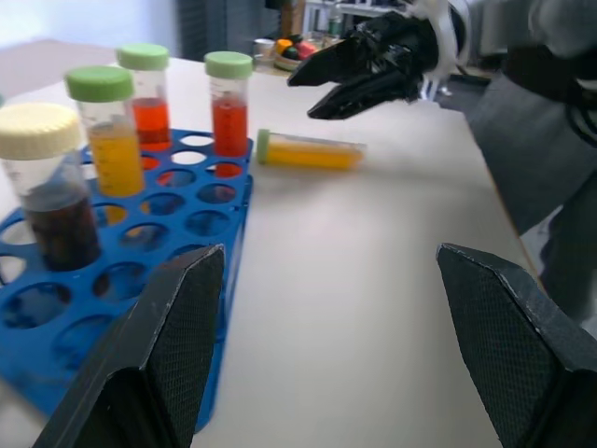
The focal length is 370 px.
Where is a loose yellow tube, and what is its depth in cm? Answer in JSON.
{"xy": [313, 153], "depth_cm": 38.7}
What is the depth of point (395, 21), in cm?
31.2
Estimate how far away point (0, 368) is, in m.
0.17
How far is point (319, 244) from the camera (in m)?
0.29
